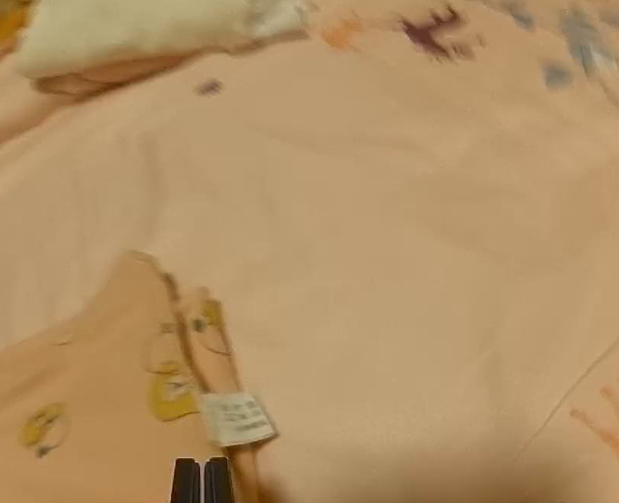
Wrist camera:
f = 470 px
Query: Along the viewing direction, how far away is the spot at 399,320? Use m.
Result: 0.174
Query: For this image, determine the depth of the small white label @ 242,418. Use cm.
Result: 15.5
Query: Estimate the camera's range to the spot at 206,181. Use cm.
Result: 26.9
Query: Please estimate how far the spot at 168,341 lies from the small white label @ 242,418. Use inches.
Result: 1.5
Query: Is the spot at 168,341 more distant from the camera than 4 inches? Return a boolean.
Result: True
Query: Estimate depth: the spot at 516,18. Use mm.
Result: 335
